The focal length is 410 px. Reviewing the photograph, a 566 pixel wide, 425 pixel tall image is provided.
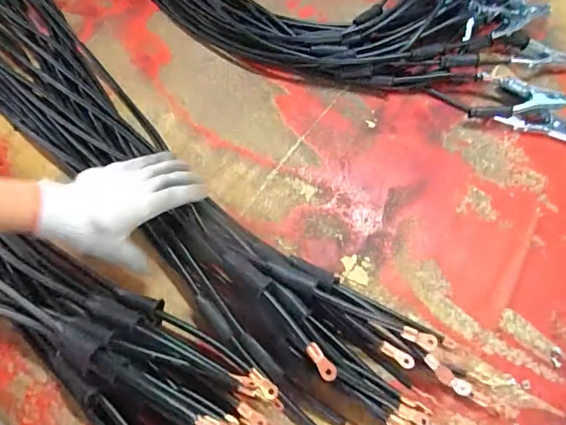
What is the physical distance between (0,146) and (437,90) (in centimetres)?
68.9

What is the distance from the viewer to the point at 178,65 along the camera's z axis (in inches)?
26.81

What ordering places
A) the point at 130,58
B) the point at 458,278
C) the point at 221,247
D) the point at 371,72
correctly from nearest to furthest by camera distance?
the point at 221,247 → the point at 458,278 → the point at 371,72 → the point at 130,58

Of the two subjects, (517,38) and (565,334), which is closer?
(565,334)

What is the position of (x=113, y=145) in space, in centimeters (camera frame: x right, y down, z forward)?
(-24.1, -9.9, 58.5)

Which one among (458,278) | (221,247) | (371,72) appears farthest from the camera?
(371,72)

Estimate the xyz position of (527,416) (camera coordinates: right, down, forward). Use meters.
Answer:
(0.277, 0.227, 0.481)

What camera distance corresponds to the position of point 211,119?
0.635 metres

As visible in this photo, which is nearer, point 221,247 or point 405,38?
point 221,247

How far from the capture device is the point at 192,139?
0.615 m

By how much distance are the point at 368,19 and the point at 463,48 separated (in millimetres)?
166

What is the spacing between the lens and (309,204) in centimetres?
58.2

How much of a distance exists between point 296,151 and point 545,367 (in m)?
0.418

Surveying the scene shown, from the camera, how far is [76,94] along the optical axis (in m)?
0.624

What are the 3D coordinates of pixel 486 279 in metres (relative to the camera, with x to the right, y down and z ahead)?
(0.267, 0.085, 0.538)

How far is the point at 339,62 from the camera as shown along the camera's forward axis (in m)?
0.625

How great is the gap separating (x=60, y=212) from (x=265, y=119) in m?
0.324

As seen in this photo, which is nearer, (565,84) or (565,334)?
(565,334)

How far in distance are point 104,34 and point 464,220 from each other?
0.663 m

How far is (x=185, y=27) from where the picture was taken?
0.711 meters

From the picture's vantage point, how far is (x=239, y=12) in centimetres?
68.7

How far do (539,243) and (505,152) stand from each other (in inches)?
5.74

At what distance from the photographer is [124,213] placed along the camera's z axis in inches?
17.28
